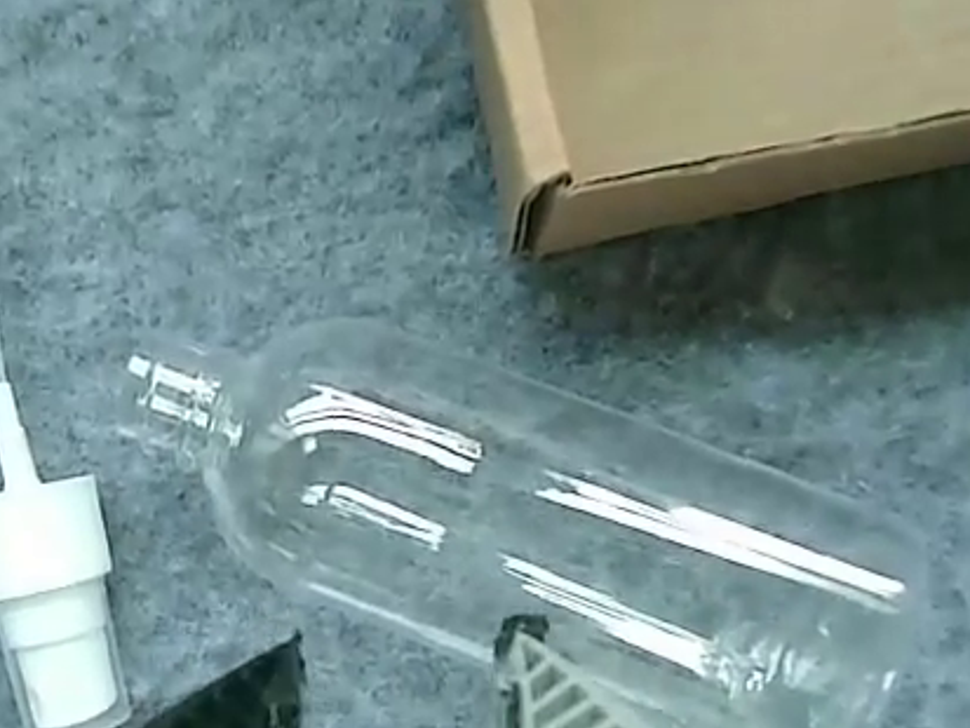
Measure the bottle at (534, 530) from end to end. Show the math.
True span: about 13.3 cm
Edge pixels: (130, 369), (895, 675)
Span in the image = sqrt((895 - 130)^2 + (675 - 369)^2) = 824 px
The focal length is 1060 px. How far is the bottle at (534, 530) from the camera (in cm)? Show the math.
Distance = focal length * true span / span in the image = 1060 * 13.3 / 824 = 17.1 cm
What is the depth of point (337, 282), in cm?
17.4
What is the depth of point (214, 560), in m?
0.179
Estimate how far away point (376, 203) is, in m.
0.172
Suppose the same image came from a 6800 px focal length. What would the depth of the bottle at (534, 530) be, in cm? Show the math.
Distance = focal length * true span / span in the image = 6800 * 13.3 / 824 = 109.8 cm
